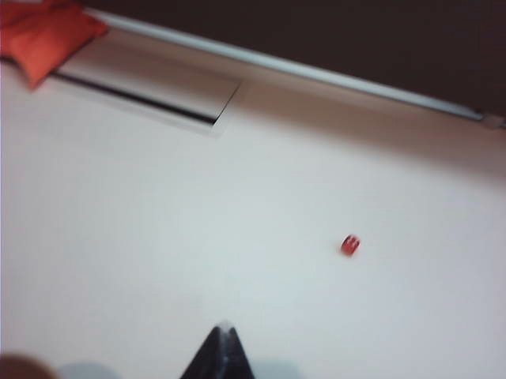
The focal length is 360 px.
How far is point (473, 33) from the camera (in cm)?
38.0
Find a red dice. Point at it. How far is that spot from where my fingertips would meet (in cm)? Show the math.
Where the fingertips would meet: at (223, 328), depth: about 9.6 cm
Red dice: at (352, 241), depth: about 32.1 cm
Ahead = object depth - fingertip depth = 32.1 - 9.6 = 22.5 cm
Right of the fingertips: about 9.3 cm
Down from the fingertips: about 1.0 cm
Distance = sqrt(ahead^2 + right^2 + down^2) = sqrt(22.5^2 + 9.3^2 + 1.0^2) = 24.4 cm
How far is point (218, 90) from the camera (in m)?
0.464
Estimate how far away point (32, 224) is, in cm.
31.8
